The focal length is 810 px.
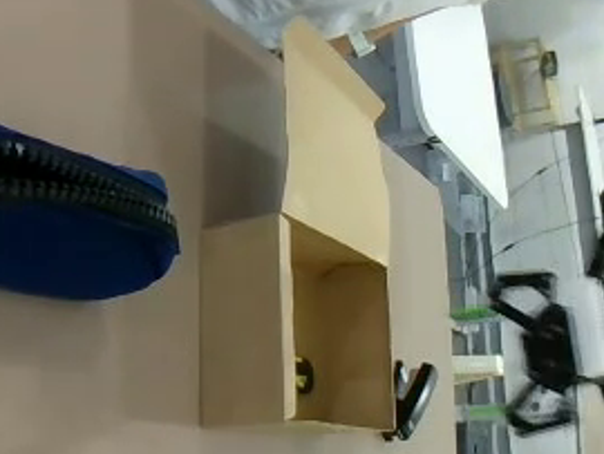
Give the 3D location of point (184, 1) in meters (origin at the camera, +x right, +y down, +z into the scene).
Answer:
(-0.112, -0.223, 0.768)

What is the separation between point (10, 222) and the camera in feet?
1.452

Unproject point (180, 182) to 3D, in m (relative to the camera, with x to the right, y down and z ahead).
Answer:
(-0.108, -0.041, 0.718)

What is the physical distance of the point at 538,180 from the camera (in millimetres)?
4152

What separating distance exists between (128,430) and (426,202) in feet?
2.635

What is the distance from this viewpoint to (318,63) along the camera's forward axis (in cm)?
80.0

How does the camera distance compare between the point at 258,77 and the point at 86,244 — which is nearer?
the point at 86,244

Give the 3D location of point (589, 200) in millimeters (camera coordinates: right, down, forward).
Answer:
(1307, -139, 3535)

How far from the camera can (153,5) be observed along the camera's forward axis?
0.724m

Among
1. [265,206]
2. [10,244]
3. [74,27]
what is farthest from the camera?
[265,206]

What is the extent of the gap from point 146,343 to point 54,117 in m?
0.195

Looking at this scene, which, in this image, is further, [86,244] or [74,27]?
[74,27]

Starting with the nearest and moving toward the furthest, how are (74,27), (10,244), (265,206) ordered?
(10,244) → (74,27) → (265,206)

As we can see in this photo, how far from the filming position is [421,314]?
1209 millimetres

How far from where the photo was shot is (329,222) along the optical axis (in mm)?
777

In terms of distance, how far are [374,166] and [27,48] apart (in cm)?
43.2

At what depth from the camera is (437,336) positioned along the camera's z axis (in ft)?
4.150

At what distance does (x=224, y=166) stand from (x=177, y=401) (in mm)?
242

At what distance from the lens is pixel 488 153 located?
1.737 meters

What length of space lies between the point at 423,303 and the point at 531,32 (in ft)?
13.163

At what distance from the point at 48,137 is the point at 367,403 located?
1.556 feet

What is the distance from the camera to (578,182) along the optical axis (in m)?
3.608
